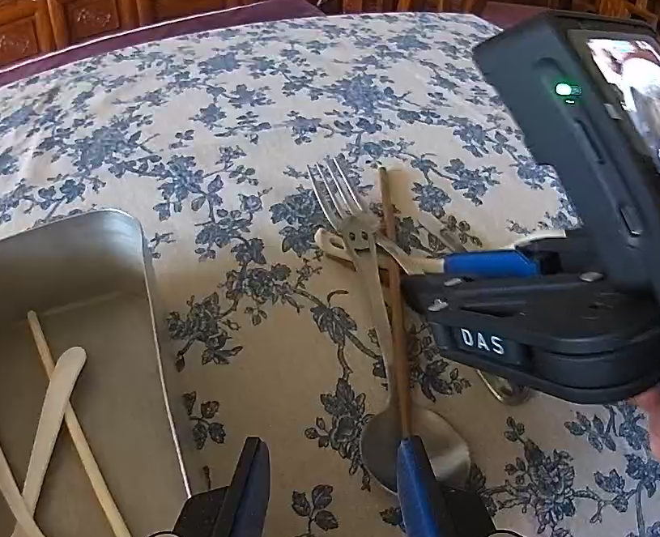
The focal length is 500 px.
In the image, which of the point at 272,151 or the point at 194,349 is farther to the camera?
the point at 272,151

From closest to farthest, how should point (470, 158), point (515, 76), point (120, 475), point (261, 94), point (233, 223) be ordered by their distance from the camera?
1. point (515, 76)
2. point (120, 475)
3. point (233, 223)
4. point (470, 158)
5. point (261, 94)

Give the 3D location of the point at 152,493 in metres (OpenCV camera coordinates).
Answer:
(-0.071, 0.087, 0.173)

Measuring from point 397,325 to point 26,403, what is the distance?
0.603 ft

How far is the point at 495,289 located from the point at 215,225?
7.30 inches

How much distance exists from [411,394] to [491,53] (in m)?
0.14

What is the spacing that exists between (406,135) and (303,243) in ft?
0.51

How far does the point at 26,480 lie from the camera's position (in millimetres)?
164

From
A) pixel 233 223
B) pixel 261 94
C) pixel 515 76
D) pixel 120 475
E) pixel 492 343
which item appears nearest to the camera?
pixel 515 76

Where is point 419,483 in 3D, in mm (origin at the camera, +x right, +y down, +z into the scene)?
(19, 44, 96)

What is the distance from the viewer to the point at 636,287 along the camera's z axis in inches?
4.34

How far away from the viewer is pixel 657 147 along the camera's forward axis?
0.339 ft

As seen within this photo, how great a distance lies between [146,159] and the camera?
347mm

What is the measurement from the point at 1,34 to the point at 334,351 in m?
1.28

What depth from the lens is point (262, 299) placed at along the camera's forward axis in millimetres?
251

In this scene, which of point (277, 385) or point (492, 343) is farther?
point (277, 385)

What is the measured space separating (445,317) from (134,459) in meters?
0.14

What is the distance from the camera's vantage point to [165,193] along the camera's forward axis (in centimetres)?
32.1

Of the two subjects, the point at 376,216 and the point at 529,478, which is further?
the point at 376,216

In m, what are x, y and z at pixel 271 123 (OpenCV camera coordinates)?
(-0.047, -0.119, 0.393)

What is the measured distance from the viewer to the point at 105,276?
23.9cm

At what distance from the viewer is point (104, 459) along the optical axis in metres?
0.18

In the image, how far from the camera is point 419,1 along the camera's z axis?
0.76m
